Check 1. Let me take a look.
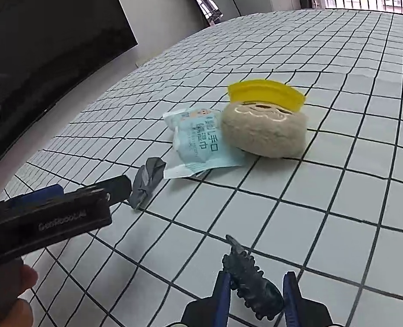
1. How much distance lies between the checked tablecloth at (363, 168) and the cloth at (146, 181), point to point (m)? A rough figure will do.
Approx. 0.20 m.
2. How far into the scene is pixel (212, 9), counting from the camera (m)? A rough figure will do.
Approx. 1.95 m.
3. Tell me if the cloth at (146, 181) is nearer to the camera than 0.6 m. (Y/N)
Y.
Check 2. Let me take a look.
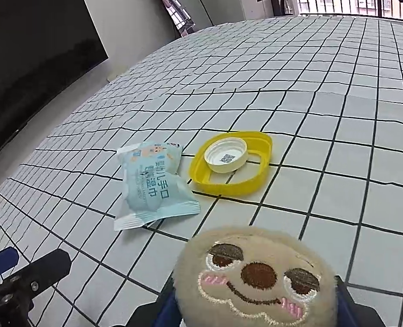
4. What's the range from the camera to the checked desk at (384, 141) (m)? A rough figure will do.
Approx. 0.21 m.
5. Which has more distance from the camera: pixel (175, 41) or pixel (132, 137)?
Pixel (175, 41).
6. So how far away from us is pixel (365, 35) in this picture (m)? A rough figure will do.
Approx. 0.49 m.
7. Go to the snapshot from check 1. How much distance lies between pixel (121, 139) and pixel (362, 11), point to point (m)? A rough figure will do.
Approx. 0.84 m.
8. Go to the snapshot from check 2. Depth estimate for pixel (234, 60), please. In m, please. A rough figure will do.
Approx. 0.51 m.
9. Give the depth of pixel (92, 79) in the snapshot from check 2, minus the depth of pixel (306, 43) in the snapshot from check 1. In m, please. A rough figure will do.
1.05 m.
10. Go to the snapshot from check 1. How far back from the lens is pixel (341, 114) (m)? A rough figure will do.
Approx. 0.25 m.
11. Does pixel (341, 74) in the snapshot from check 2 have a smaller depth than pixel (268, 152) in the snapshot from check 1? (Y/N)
N.
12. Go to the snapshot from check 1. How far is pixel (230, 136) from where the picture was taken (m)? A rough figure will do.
Approx. 0.22 m.
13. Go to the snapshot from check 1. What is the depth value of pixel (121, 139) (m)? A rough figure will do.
Approx. 0.39 m.
